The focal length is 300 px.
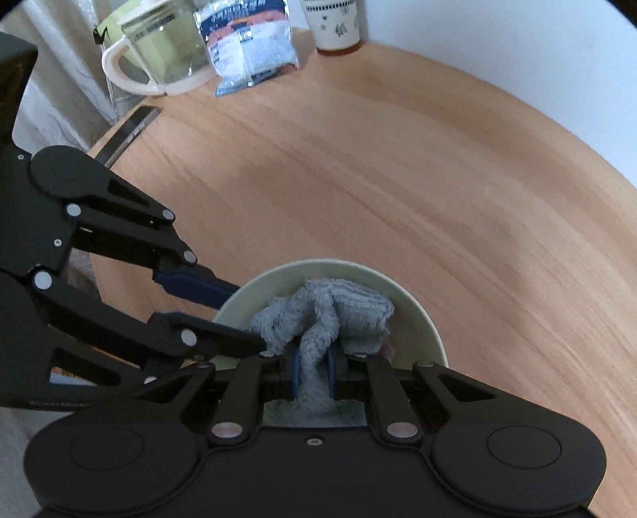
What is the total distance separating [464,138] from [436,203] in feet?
0.305

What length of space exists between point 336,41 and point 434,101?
19.2 cm

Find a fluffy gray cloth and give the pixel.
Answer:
[318,315]

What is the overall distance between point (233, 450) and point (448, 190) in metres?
0.251

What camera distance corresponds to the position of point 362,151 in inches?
10.61

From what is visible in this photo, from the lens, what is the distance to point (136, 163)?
37.1 cm

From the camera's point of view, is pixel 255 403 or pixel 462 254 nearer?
pixel 255 403

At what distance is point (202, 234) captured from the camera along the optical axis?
27.9cm

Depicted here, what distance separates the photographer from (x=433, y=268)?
0.211 m

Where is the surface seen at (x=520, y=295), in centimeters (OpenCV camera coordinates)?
(15.5, 1.3, 18.6)

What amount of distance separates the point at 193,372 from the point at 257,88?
0.417 meters

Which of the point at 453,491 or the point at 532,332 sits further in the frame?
the point at 532,332

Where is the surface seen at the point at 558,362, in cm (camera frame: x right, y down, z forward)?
(18.1, 6.3, 15.9)

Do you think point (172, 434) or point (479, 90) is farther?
point (479, 90)

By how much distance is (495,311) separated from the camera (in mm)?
188

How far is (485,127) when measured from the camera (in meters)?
0.248

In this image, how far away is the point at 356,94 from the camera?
308 millimetres

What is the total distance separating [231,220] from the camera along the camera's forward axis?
0.276 m
